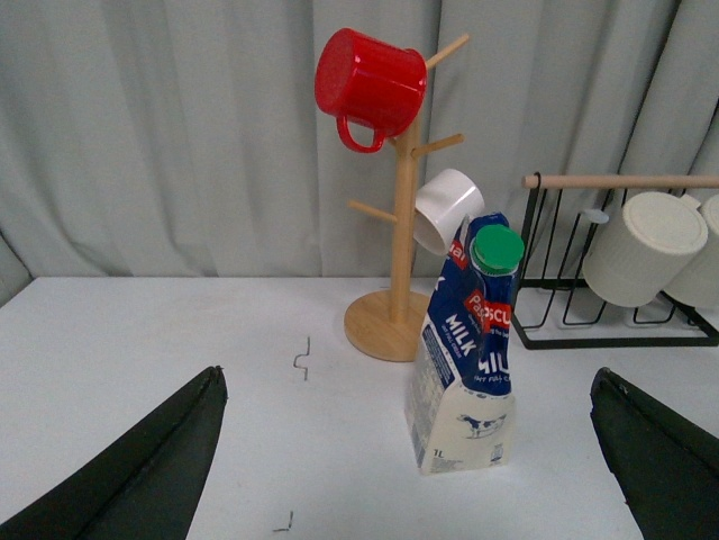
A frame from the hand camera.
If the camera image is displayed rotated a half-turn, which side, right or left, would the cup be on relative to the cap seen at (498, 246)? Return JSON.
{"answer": "right"}
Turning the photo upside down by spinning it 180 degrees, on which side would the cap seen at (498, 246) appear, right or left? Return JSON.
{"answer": "left"}
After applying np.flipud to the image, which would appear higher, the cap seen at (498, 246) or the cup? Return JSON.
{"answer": "the cap"}
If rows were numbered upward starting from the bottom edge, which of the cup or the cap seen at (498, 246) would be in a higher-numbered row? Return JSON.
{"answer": "the cup"}
